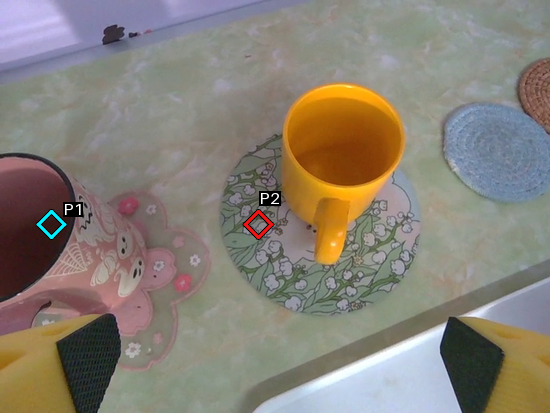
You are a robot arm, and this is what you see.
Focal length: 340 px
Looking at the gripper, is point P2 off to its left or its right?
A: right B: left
B
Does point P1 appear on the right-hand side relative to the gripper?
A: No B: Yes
A
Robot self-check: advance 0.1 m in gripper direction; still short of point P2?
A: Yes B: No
A
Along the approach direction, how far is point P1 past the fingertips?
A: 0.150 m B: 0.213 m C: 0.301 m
A
